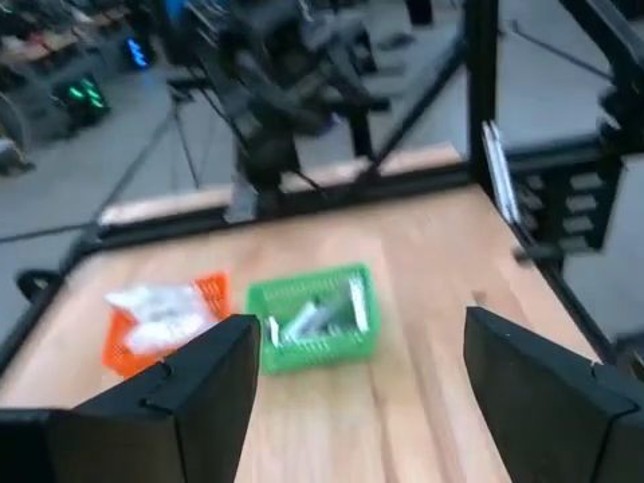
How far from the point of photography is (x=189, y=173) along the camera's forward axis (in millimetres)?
2848

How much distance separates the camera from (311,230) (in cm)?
74.4

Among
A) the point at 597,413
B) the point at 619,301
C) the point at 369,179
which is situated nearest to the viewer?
the point at 597,413

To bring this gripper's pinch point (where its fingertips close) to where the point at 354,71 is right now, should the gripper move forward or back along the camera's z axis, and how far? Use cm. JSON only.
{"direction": "forward", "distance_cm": 34.3}

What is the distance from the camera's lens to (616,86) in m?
0.688

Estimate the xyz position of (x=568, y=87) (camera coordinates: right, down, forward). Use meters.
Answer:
(1.720, -1.075, 3.031)

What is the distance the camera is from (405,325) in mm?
533

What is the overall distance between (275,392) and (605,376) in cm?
45.0

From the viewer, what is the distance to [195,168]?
9.288ft

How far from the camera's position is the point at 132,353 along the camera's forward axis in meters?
0.488

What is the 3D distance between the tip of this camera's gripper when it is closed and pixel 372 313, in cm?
37.7

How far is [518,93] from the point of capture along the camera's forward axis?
3.075 metres

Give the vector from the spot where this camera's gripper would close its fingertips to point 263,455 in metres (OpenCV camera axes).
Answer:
(-0.068, 0.192, 0.318)

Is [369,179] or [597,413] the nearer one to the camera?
[597,413]

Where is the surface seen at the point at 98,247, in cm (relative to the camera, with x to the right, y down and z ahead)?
(-41.3, 1.1, 79.7)

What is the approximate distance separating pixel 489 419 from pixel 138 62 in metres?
5.524

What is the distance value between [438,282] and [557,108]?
8.950 ft

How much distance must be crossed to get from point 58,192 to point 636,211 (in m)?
3.441

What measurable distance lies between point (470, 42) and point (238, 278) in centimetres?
47.9

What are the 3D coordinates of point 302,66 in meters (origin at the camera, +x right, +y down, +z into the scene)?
(-0.021, -0.185, 0.459)

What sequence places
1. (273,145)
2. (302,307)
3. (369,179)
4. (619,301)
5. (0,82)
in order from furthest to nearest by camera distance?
(0,82) → (619,301) → (369,179) → (302,307) → (273,145)

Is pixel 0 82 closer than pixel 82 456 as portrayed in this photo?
No

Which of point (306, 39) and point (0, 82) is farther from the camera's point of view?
point (0, 82)

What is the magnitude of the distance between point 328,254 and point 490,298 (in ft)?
0.812

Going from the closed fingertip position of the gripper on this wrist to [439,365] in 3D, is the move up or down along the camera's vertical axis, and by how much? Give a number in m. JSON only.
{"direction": "down", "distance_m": 0.116}

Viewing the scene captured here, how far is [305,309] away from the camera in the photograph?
1.850ft

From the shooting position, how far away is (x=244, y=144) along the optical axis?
47.4cm
